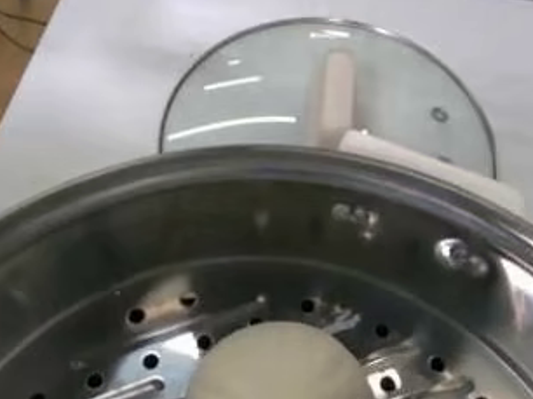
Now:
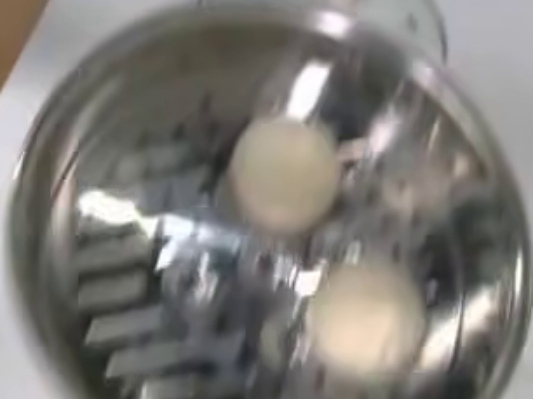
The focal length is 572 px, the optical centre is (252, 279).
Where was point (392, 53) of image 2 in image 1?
[425, 202]
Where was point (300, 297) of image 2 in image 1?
out of view
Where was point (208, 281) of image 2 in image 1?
out of view
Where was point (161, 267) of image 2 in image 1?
out of view
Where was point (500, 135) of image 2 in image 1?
out of view
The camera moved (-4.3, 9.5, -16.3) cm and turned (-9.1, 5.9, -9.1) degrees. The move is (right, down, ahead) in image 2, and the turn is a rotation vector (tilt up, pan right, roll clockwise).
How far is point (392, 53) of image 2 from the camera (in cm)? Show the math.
Same point in image 1: (425, 202)
Lens distortion: small
Without the rotation = (425, 202) rotated by (9.1, -5.9, 9.1) degrees = (384, 135)
Disparity in y = 135 − 53 = 82 px
Pixels from centre = 135 − 279 = -144 px
Depth = (focal length × move down − pixels from centre × move ahead) / disparity = (572 × 9.5 − (-144) × (-16.3)) / 82 = (5434 − 2347.2) / 82 = 3086.8 / 82 = 37.6 cm
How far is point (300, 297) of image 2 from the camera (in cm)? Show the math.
Same point in image 1: out of view, so can't triangulate
Depth ≈ 38.0 cm
